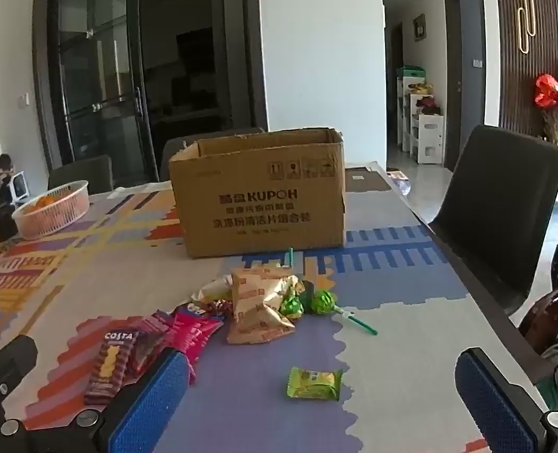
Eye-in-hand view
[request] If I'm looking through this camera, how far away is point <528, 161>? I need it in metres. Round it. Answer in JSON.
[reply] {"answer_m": 0.59}
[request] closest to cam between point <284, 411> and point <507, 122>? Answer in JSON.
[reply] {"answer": "point <284, 411>"}
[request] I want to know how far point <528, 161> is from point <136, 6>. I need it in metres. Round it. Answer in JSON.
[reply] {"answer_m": 2.00}
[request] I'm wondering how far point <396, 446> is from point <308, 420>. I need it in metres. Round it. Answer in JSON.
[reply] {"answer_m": 0.07}
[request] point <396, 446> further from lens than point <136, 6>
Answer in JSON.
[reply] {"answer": false}
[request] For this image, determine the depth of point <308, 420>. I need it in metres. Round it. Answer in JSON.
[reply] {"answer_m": 0.21}
